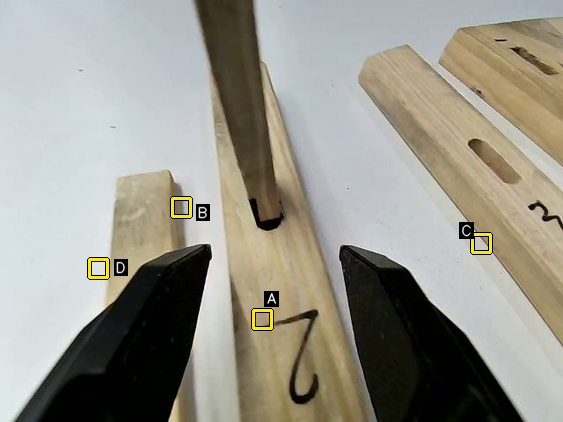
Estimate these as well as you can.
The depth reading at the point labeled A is 100 millimetres.
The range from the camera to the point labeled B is 145 millimetres.
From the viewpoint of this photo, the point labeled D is 126 millimetres away.
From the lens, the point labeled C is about 138 millimetres away.
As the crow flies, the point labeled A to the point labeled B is 79 millimetres.
